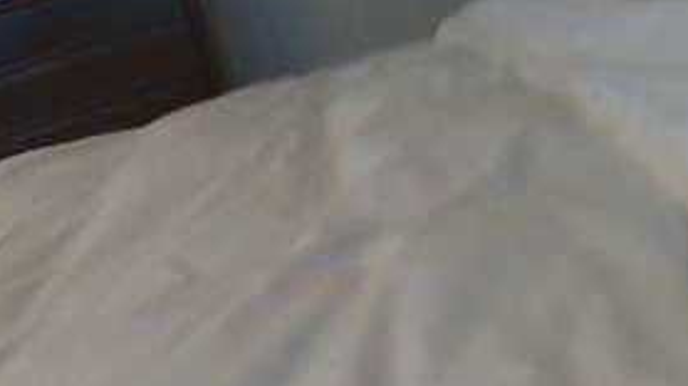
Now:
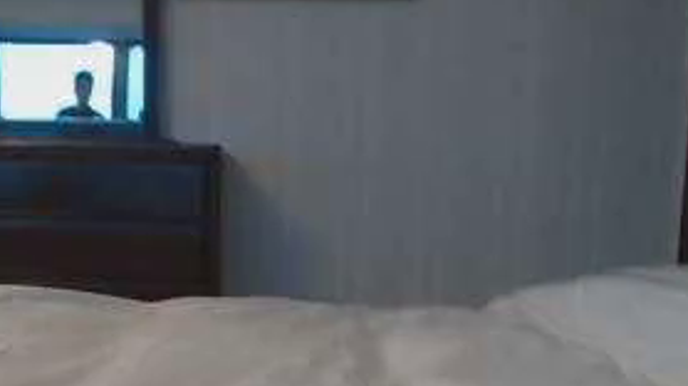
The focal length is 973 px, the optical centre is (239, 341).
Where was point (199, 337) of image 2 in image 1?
[172, 158]
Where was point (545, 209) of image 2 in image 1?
out of view
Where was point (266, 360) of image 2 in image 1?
[224, 163]
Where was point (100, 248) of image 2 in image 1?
[101, 74]
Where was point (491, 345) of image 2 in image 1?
[408, 88]
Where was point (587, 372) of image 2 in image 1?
[482, 91]
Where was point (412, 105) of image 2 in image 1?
out of view
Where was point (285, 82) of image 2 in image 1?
out of view
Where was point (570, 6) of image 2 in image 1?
out of view
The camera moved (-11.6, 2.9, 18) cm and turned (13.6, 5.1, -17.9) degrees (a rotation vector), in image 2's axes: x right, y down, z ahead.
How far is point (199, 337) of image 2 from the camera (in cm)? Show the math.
In image 1: (172, 158)
Lens distortion: small
With the camera's turn undone = (172, 158) rotated by (-13.6, -5.1, 17.9) degrees = (111, 362)
Shift in x = 111 − 199 = -88 px
Pixels from centre = 111 − 239 = -128 px
Depth = (focal length × move right − pixels from centre × move ahead) ÷ shift = (973 × (-11.6) − (-128) × 18) ÷ (-88) = (-11286.8 − (-2304)) ÷ (-88) = -8982.8 ÷ (-88) = 102.1 cm
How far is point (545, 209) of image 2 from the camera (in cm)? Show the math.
In image 1: out of view, so can't triangulate
Estimated depth ≈ 334.0 cm
